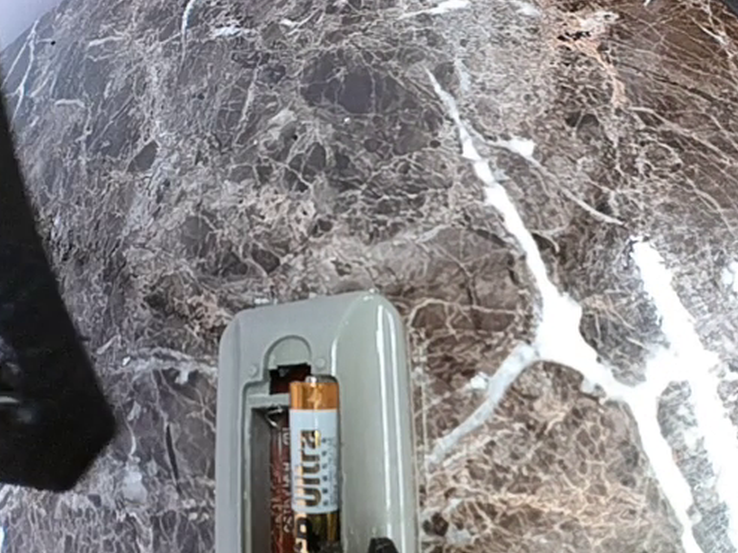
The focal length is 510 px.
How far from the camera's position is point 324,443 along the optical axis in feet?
0.326

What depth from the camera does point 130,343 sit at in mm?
163

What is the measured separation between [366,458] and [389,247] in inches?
2.46

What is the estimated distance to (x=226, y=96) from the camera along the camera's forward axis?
7.86 inches

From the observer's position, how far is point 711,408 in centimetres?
9.9

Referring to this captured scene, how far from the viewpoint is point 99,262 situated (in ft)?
0.609

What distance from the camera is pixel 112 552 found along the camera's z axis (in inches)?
5.19

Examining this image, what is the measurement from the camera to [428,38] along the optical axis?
0.175 m

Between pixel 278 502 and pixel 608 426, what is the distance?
77 millimetres

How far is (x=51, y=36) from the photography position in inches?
12.96

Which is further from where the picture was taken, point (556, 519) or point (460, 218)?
point (460, 218)

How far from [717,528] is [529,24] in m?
0.165

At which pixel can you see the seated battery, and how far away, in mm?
[311,467], 98 mm

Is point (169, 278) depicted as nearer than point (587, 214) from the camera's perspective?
No

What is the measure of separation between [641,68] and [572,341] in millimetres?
95

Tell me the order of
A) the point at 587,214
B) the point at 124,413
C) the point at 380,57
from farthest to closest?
the point at 380,57, the point at 124,413, the point at 587,214

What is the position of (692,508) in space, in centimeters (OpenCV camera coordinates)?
(7.4, 5.1, 9.1)

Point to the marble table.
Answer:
(556,154)

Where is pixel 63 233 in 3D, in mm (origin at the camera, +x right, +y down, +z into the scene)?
(-138, -20, 204)
